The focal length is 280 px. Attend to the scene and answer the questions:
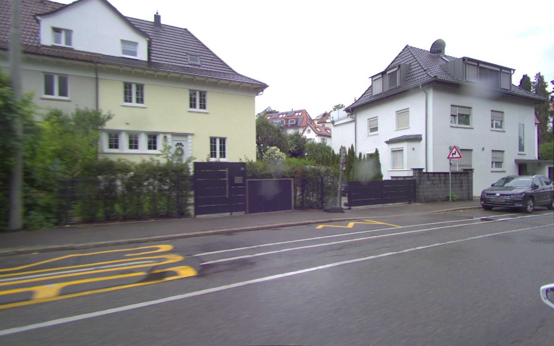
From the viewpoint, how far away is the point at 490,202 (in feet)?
43.2

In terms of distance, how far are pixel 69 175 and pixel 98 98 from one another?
7.81m

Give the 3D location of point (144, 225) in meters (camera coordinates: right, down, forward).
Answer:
(-3.76, 1.36, 7.94)

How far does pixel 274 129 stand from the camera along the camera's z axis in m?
28.4

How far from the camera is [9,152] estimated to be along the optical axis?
6780mm

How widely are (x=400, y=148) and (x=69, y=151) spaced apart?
62.8ft

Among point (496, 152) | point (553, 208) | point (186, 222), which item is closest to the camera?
point (186, 222)

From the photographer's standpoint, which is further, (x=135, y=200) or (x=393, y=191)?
(x=393, y=191)

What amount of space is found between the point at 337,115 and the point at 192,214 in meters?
21.5

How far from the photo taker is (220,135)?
61.5 feet

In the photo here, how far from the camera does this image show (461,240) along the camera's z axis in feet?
21.8

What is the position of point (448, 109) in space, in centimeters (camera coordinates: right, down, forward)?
(1181, -437, 1977)

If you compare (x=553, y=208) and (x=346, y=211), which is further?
(x=553, y=208)

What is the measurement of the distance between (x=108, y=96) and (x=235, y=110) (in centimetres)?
740

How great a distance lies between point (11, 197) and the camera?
6.86 metres

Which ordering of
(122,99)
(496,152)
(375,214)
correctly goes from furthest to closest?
(496,152) > (122,99) > (375,214)

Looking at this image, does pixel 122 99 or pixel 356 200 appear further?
pixel 122 99

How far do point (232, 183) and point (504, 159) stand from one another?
75.3 ft

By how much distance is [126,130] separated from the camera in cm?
1636

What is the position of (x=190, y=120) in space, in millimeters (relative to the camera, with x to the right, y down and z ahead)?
(-5566, -3304, 17784)

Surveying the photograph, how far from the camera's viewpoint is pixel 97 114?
14444 mm

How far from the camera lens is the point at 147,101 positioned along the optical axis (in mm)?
16723

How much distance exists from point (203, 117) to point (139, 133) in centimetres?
389
